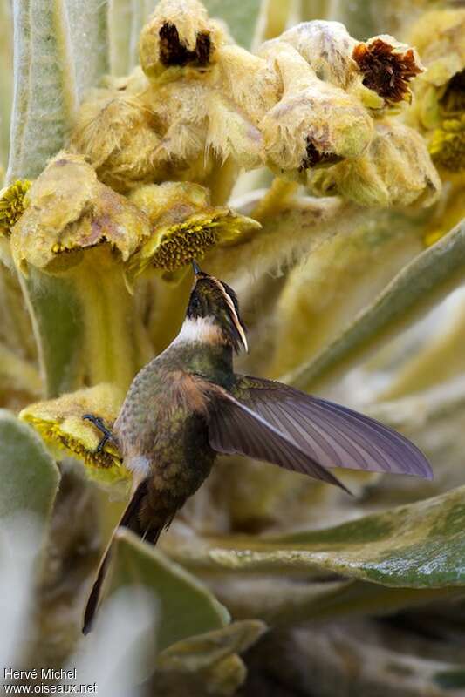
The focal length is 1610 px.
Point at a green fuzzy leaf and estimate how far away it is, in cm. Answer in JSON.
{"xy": [167, 590], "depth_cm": 41.6}
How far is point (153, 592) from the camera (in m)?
0.417
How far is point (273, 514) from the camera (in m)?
0.553
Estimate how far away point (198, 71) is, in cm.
43.8
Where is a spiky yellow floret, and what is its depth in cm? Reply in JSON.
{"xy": [188, 240], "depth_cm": 43.1}
